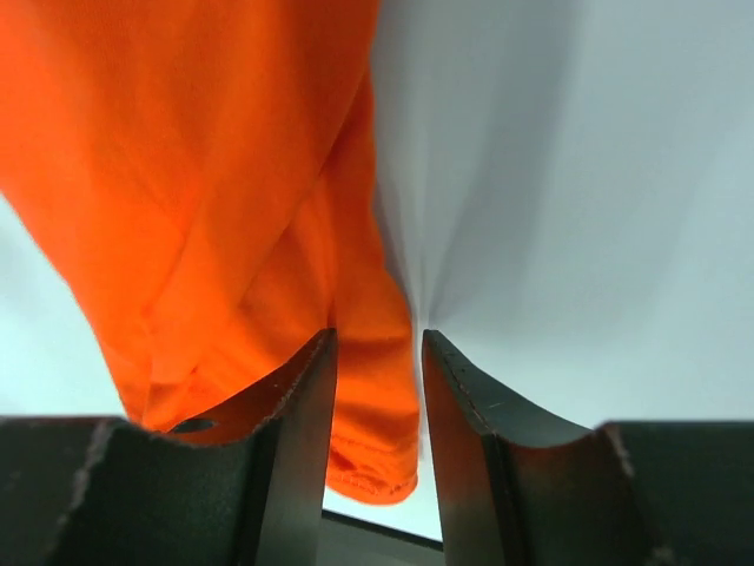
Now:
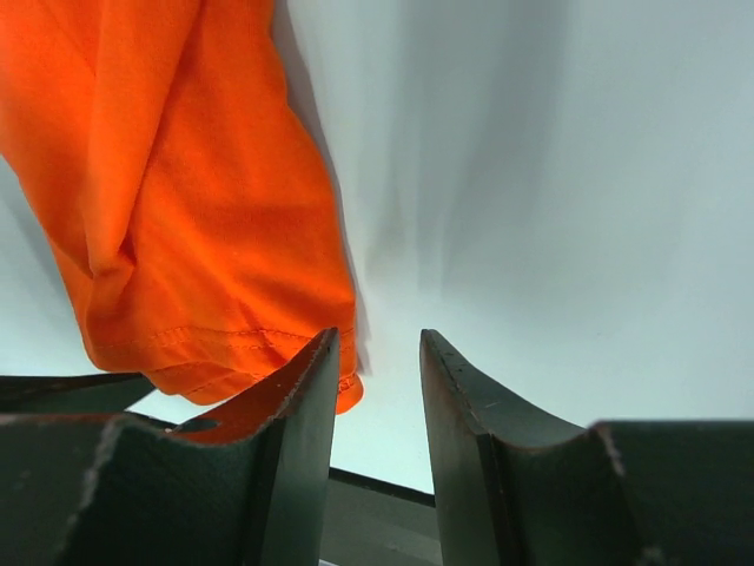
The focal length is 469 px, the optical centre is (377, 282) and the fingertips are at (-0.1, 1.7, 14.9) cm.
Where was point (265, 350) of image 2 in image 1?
[331, 457]
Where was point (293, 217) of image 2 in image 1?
[373, 352]
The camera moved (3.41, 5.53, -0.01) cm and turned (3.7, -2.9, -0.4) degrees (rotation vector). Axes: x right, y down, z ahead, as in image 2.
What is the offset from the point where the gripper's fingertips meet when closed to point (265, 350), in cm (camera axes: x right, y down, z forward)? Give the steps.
Same point in image 1: (331, 457)
Lens distortion: small
With the camera's turn undone = (331, 457) rotated by (-3.7, 2.9, 0.4) degrees = (353, 491)
Disparity in y = 491 - 350 = 141 px
Pixels from centre = 491 - 282 = 209 px
Depth = (focal length * move down - pixels from centre * move ahead) / disparity = (469 * 5.53 - 209 * (-0.01)) / 141 = (2593.57 - (-2.09)) / 141 = 2595.66 / 141 = 18.4 cm
Right of the camera = (x - centre x) * depth / focal length = (265 - 377) * 18.4 / 469 = -4.4 cm
Down from the camera = (y - centre y) * depth / focal length = (350 - 282) * 18.4 / 469 = 2.7 cm
From the fingertips = (right, down, depth) - fingertips = (-4.4, 2.7, 18.4) - (-0.1, 1.7, 14.9) = (-4.3, 1.0, 3.5) cm
Between the fingers? no
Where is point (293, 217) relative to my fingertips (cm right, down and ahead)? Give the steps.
Same point in image 1: (373, 352)
Lens distortion: small
With the camera's turn undone = (373, 352) rotated by (-3.7, 2.9, 0.4) degrees = (396, 383)
Disparity in y = 383 - 217 = 166 px
Pixels from centre = 383 - 282 = 101 px
Depth = (focal length * move down - pixels from centre * move ahead) / disparity = (469 * 5.53 - 101 * (-0.01)) / 166 = (2593.57 - (-1.01)) / 166 = 2594.58 / 166 = 15.6 cm
Right of the camera = (x - centre x) * depth / focal length = (293 - 377) * 15.6 / 469 = -2.8 cm
Down from the camera = (y - centre y) * depth / focal length = (217 - 282) * 15.6 / 469 = -2.2 cm
From the fingertips = (right, down, depth) - fingertips = (-2.8, -2.2, 15.6) - (-0.1, 1.7, 14.9) = (-2.7, -3.9, 0.7) cm
Between the fingers? no
